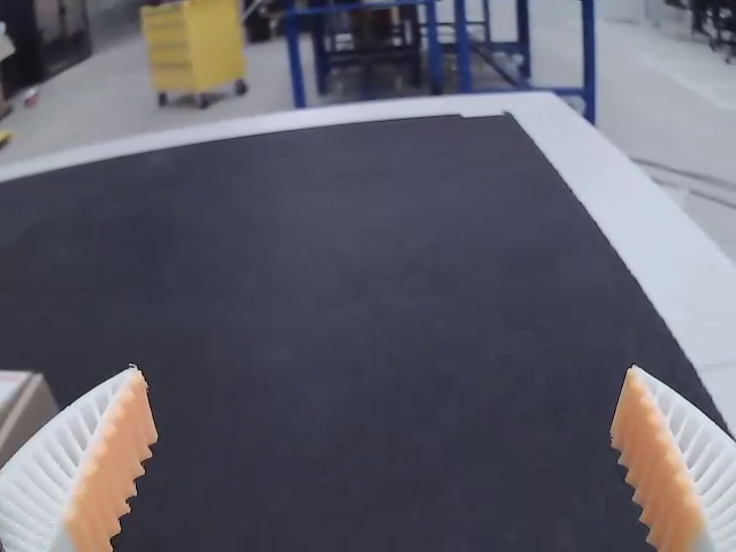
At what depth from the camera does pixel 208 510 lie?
0.331 metres

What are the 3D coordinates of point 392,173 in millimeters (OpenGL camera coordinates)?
(20, 143, -770)

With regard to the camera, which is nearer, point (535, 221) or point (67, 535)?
point (67, 535)

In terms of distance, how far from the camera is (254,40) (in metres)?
5.079

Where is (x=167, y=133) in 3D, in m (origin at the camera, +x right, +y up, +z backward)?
(-0.389, 0.290, -1.090)

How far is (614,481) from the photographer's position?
12.66 inches

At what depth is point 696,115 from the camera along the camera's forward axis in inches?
121.09

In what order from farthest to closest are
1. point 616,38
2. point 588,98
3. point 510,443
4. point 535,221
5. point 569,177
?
1. point 616,38
2. point 588,98
3. point 569,177
4. point 535,221
5. point 510,443

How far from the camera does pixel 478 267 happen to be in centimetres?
54.8

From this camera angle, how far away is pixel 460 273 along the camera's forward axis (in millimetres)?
541

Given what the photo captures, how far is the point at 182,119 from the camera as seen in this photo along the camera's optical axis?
10.893 ft

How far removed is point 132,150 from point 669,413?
1077mm

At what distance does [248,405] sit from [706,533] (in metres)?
0.360

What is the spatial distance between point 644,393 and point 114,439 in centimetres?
10.6

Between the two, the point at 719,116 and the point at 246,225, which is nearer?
the point at 246,225

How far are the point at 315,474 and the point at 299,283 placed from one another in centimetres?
22.9

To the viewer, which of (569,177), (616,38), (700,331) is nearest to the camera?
(700,331)

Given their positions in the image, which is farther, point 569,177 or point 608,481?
point 569,177

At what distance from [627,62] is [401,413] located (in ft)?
15.189

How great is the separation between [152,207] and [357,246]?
31.3cm

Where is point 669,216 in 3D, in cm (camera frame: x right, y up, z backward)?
(31.4, 7.8, -60.9)

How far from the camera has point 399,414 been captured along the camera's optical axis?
39.4 centimetres

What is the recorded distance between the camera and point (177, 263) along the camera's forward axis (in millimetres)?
605
